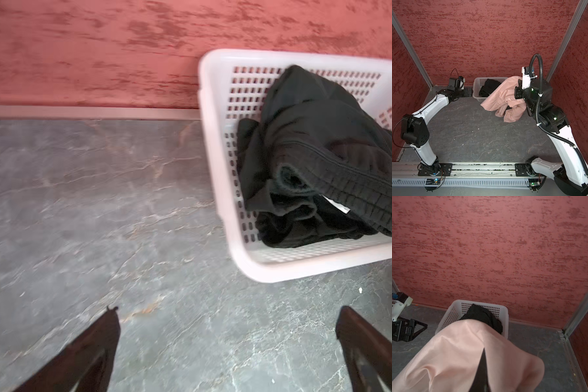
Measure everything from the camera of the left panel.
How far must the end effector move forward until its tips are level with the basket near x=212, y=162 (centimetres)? About 15.3 cm, forward only.
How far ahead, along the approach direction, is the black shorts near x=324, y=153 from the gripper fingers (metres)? 0.196 m or so.
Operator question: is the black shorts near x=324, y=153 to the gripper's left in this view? nope
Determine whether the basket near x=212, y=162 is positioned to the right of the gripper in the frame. nope
